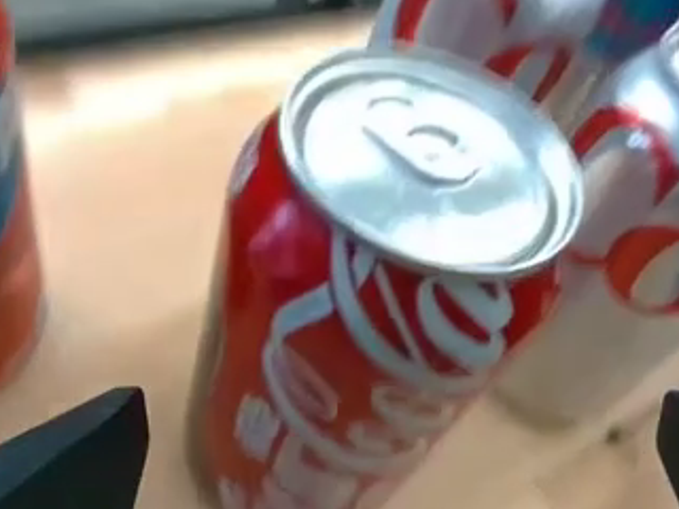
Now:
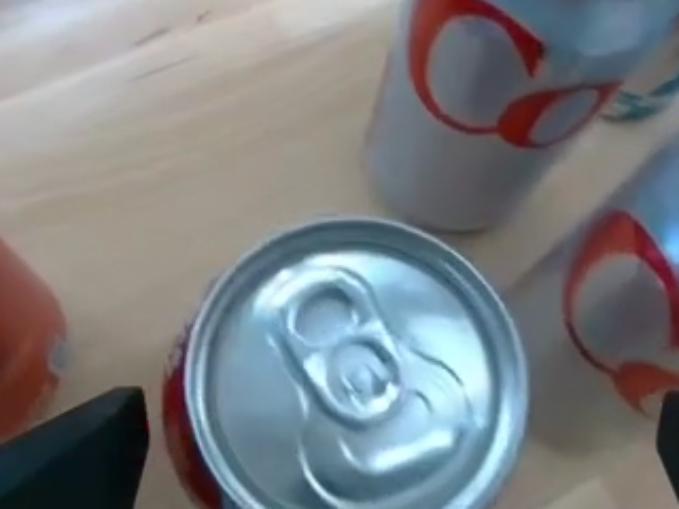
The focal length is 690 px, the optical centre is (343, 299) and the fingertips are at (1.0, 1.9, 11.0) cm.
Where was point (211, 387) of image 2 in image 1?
[300, 142]
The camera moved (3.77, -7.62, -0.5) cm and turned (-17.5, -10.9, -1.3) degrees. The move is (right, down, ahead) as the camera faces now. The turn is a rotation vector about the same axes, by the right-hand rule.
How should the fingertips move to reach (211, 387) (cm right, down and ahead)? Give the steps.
Same point in image 1: (300, 142)
Lens distortion: small
Corrected for the turn = (300, 142) rotated by (17.5, 10.9, 1.3) degrees = (443, -107)
Parallax in y = -107 - 387 = -494 px
Pixels from centre = -107 - 299 = -406 px
Depth = (focal length * move down - pixels from centre * move ahead) / parallax = (690 * (-7.62) - (-406) * (-0.5)) / (-494) = (-5257.8 - 203) / (-494) = -5460.8 / (-494) = 11.1 cm
Right of the camera = (x - centre x) * depth / focal length = (211 - 343) * 11.1 / 690 = -2.1 cm
Down from the camera = (y - centre y) * depth / focal length = (387 - 299) * 11.1 / 690 = 1.4 cm
From the fingertips = (right, down, depth) - fingertips = (-2.1, 1.4, 11.1) - (1.0, 1.9, 11.0) = (-3.1, -0.5, 0.1) cm
Would the fingertips close on that exact spot? maybe
